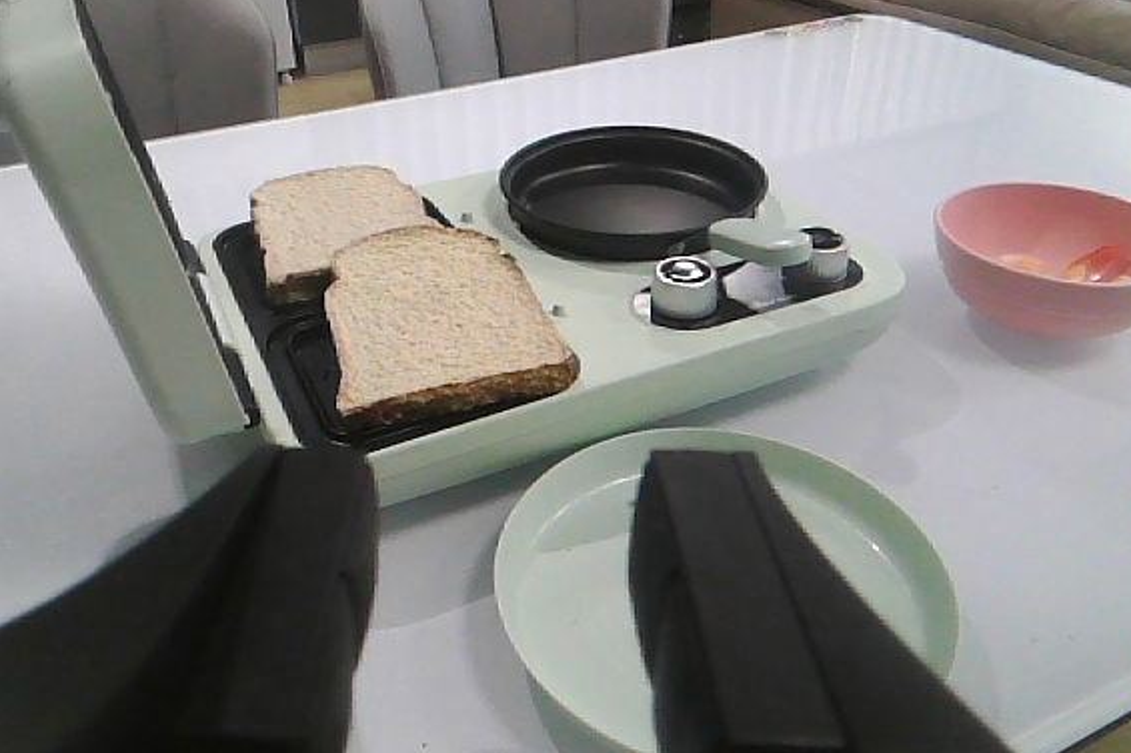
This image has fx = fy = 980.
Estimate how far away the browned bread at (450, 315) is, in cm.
48.3
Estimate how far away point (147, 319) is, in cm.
34.6
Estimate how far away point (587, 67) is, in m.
1.042
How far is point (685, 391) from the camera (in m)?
0.470
